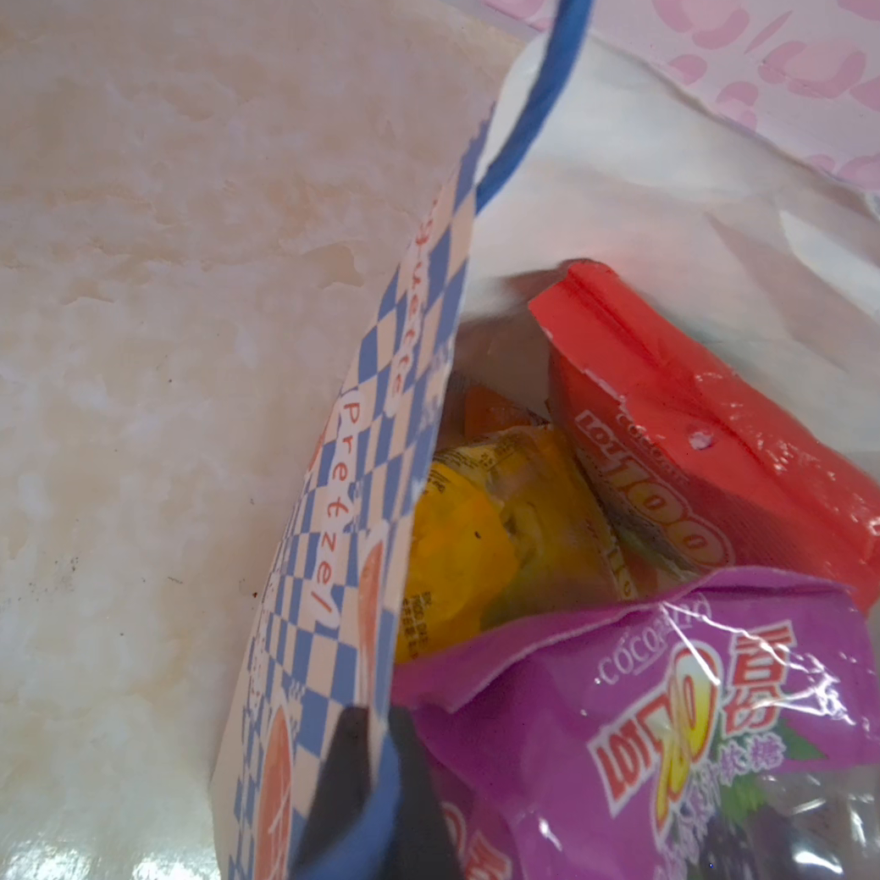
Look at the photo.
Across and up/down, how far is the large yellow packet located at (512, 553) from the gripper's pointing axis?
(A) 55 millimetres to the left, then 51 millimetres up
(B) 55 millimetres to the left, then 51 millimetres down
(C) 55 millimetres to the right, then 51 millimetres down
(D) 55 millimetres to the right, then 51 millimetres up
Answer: C
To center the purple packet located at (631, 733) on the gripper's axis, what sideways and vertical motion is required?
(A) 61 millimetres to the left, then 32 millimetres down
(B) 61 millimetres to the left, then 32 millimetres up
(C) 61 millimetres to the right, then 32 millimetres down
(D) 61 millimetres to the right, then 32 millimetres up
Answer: C
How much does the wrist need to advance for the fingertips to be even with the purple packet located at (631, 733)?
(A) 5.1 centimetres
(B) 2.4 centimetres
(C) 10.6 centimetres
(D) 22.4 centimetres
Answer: B
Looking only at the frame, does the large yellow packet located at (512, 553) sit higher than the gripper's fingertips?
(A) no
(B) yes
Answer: B
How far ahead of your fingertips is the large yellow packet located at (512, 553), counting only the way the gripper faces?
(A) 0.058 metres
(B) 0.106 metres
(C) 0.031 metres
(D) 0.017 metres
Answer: B
